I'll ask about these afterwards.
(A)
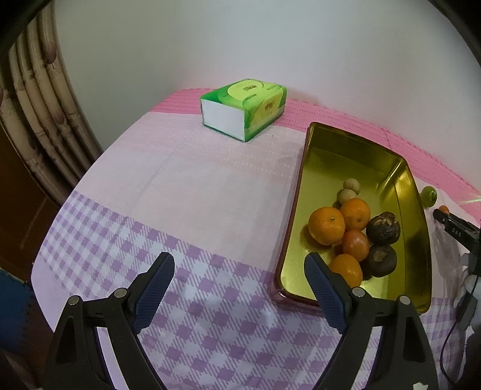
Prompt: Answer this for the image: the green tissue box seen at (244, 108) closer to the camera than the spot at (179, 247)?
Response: No.

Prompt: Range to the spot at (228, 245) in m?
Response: 0.187

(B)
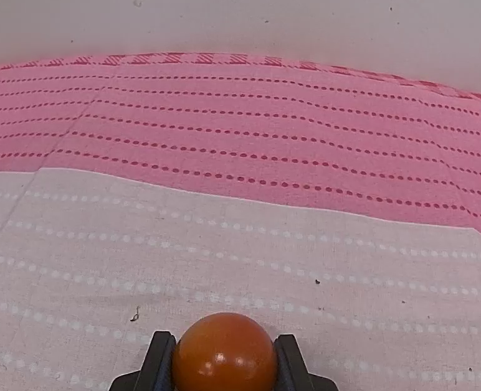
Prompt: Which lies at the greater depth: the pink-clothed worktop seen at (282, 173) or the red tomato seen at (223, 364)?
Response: pink-clothed worktop

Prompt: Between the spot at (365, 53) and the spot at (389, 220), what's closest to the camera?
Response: spot at (389, 220)

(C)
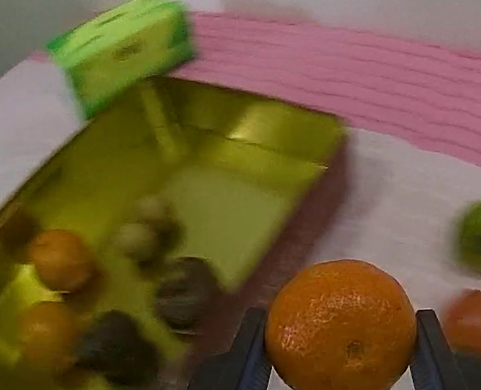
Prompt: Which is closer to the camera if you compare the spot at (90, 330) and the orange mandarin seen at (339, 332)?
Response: orange mandarin seen at (339, 332)

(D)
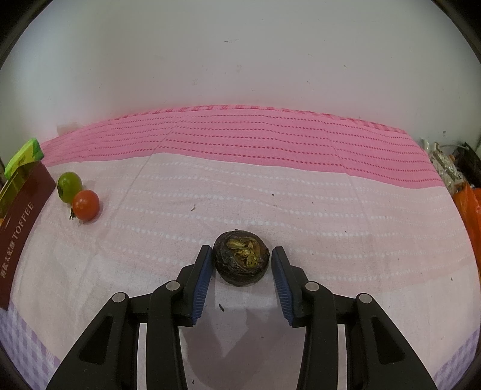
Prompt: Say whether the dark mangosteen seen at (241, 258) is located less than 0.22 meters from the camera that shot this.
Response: Yes.

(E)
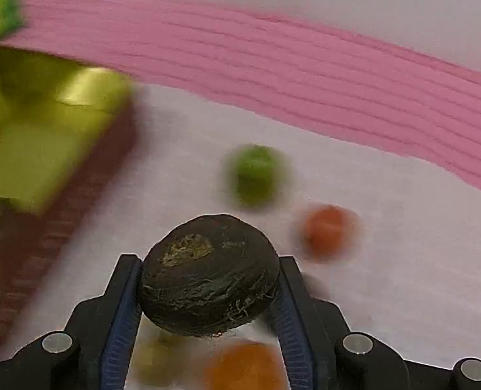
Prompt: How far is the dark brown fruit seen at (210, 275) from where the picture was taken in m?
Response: 0.102

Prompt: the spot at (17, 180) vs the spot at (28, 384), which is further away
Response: spot at (17, 180)

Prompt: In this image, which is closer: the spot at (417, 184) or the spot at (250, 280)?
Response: spot at (250, 280)

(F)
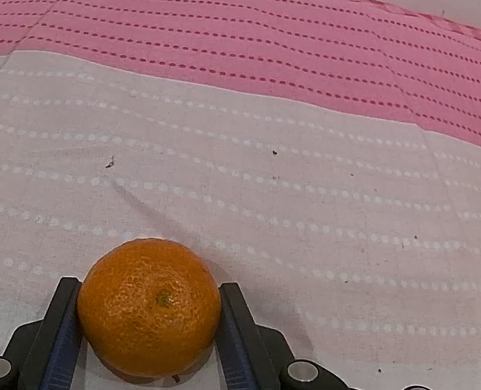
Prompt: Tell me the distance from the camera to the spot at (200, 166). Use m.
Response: 0.168

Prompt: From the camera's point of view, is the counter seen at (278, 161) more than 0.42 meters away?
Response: No.

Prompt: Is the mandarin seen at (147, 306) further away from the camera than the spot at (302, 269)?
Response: No.

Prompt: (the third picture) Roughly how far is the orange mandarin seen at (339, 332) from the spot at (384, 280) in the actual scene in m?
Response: 0.019

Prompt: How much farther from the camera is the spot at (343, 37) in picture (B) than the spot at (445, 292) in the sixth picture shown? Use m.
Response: 0.123

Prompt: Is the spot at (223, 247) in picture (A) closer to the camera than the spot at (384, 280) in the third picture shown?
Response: No.

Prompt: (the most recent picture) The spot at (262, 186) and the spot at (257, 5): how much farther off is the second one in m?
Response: 0.100

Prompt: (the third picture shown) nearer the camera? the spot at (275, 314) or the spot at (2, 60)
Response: spot at (275, 314)

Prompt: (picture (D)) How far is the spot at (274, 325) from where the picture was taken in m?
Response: 0.097

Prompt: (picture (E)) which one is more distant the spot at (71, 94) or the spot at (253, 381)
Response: spot at (71, 94)

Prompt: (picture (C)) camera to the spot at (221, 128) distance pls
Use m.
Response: 0.328

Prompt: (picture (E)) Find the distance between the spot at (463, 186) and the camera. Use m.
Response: 0.270

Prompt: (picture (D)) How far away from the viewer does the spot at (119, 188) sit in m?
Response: 0.169

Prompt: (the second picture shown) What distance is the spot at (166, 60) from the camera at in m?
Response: 0.284

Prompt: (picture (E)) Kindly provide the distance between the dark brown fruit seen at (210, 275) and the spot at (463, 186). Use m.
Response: 0.243

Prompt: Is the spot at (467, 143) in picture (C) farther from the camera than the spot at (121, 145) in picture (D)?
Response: Yes.

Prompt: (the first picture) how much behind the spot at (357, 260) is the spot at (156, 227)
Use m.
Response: 0.046

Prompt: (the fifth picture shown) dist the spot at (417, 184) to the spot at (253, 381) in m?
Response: 0.179

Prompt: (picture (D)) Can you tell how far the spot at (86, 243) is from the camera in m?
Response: 0.124

